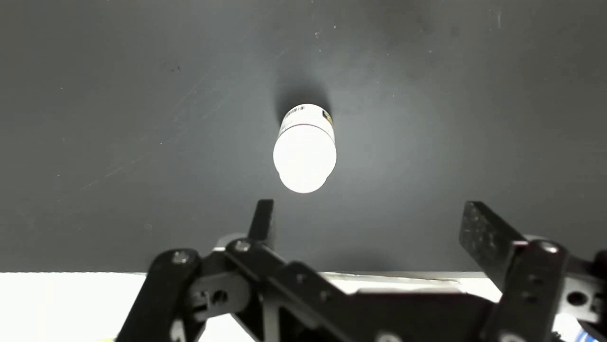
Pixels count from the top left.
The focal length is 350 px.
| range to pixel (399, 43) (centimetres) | 33 |
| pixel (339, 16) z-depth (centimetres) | 32 |
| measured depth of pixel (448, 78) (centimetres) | 34 |
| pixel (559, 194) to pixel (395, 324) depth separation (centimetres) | 33 |
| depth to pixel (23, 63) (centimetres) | 35 |
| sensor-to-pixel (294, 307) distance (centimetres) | 8 |
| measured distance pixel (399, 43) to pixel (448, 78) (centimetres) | 6 |
